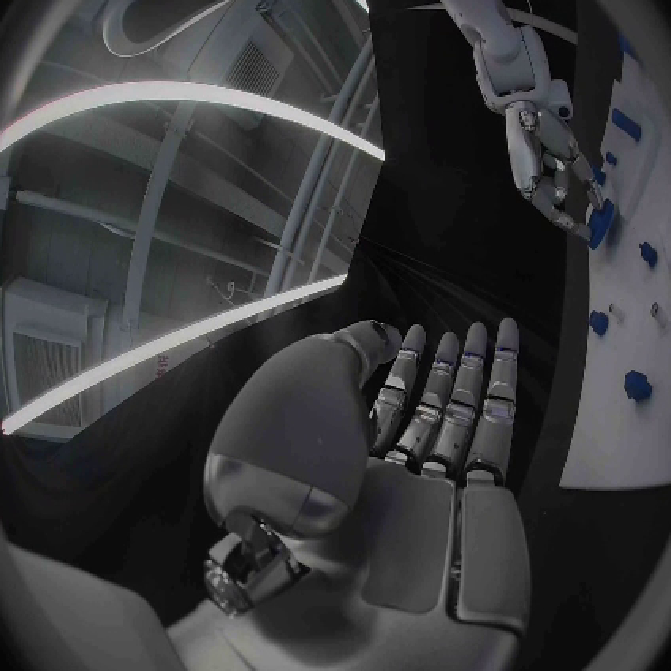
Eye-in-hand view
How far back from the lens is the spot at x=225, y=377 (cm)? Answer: About 73.0 centimeters.
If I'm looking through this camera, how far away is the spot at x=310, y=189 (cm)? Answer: About 250.9 centimeters.
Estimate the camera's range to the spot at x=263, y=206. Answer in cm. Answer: About 215.6 centimeters.
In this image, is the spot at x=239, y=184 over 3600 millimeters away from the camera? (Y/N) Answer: N.
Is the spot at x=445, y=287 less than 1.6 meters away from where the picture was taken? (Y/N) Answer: Y.
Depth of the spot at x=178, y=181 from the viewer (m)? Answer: About 1.366 meters.
